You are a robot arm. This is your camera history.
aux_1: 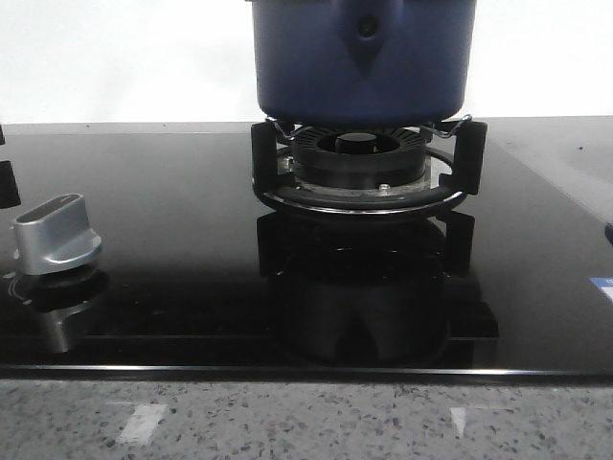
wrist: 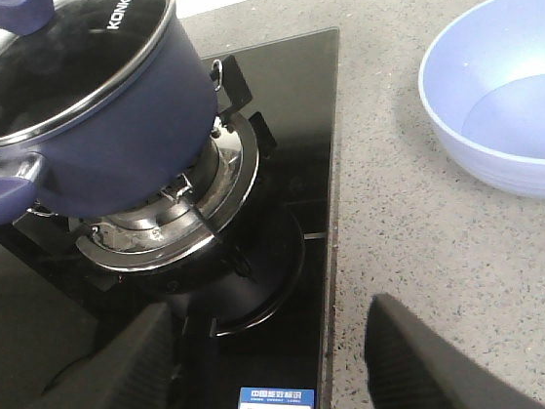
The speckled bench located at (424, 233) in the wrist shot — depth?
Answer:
12.4 inches
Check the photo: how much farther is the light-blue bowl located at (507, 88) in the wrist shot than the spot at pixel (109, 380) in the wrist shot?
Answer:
10.3 inches
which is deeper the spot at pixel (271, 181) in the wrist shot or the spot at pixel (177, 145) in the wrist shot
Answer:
the spot at pixel (271, 181) in the wrist shot
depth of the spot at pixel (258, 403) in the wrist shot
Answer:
11.0 inches
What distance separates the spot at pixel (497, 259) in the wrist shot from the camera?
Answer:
11.3 inches
